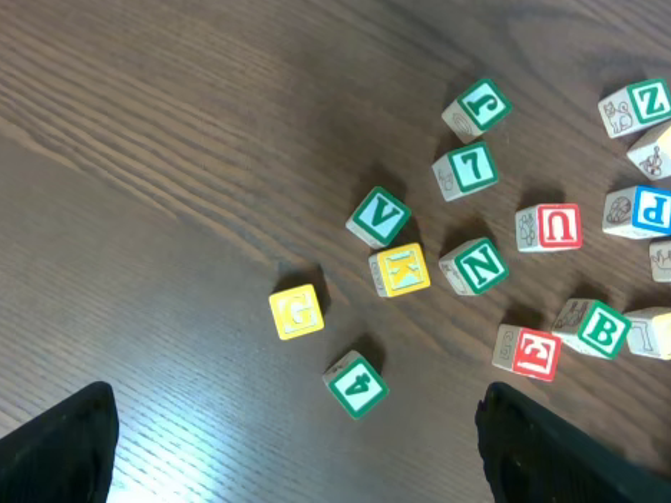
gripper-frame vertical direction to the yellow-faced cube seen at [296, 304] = down
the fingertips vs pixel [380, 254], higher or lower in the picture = lower
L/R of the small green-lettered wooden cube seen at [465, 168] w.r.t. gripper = right
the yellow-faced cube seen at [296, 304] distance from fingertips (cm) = 20.8
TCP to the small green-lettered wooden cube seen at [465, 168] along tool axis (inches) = 9.4
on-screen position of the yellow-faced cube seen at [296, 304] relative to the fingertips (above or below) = above
